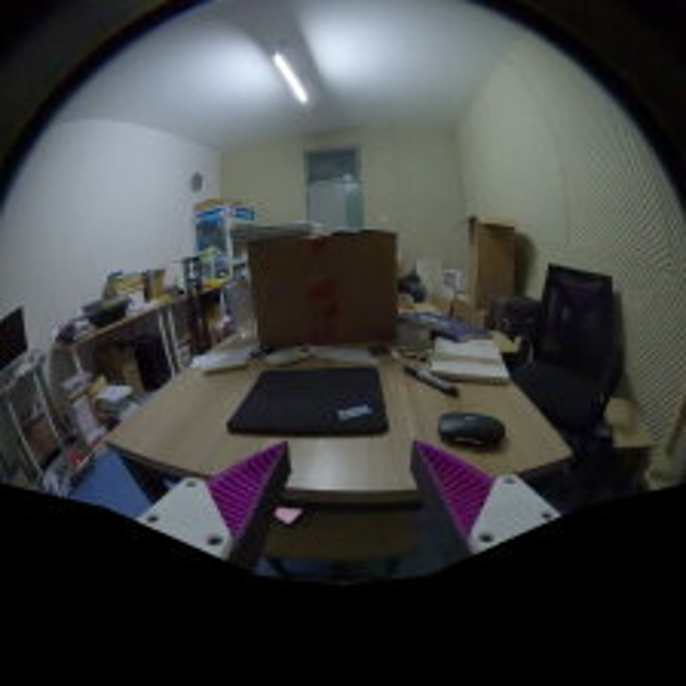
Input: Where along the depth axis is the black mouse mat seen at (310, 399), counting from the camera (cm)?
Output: 46 cm
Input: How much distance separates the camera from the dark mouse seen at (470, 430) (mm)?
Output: 320 mm
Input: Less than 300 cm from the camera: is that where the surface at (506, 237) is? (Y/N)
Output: Y
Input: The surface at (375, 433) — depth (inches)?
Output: 15 in
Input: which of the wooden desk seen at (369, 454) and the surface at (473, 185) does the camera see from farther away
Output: the surface at (473, 185)
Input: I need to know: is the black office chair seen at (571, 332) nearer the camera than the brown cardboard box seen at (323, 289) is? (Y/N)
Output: N
